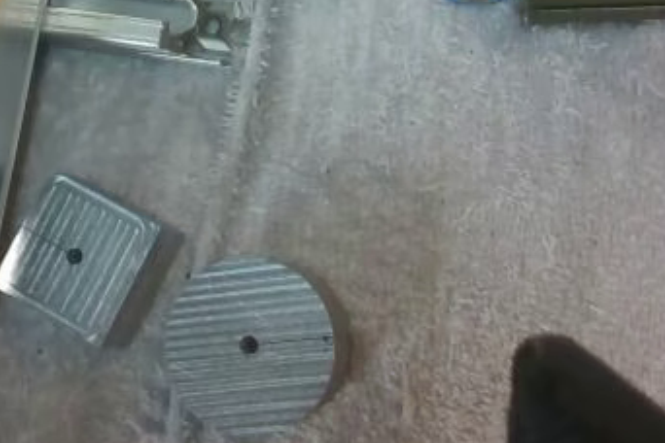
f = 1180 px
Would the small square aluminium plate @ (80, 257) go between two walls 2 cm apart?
nope
